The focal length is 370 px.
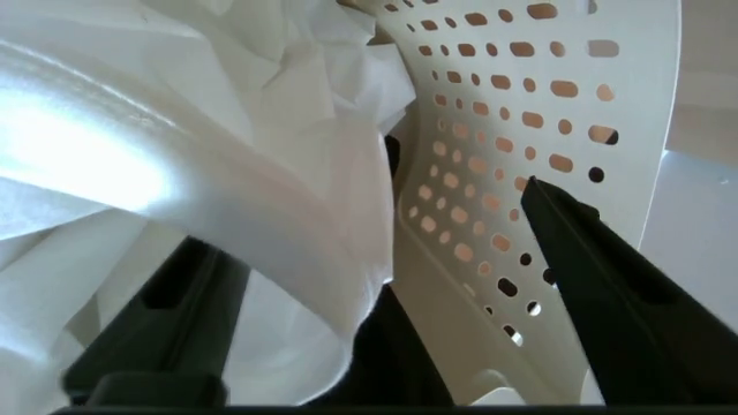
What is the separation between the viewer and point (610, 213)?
0.31m

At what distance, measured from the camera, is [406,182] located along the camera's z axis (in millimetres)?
495

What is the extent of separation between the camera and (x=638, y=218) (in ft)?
1.00

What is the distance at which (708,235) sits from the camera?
58.2 centimetres

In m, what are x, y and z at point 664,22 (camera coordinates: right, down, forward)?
(0.181, -0.113, 0.229)

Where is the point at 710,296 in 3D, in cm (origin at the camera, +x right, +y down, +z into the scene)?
(50.3, 13.2, 55.0)

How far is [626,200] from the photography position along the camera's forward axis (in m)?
0.30

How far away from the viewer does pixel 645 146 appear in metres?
0.28

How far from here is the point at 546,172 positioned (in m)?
0.35

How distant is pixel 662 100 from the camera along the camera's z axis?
0.25 meters

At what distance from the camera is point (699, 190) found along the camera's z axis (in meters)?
0.61
